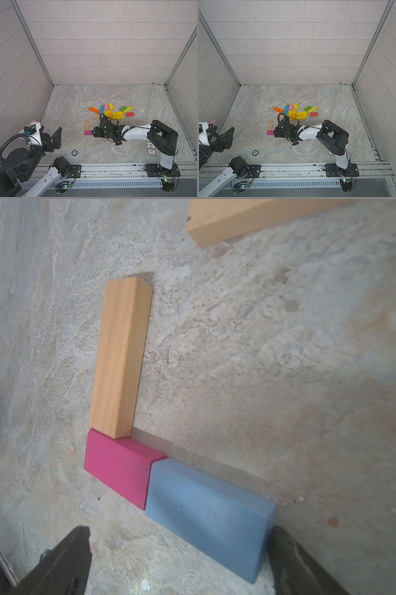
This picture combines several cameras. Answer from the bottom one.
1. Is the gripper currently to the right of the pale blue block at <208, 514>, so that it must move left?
No
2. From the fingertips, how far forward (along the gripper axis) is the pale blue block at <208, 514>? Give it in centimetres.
0.6
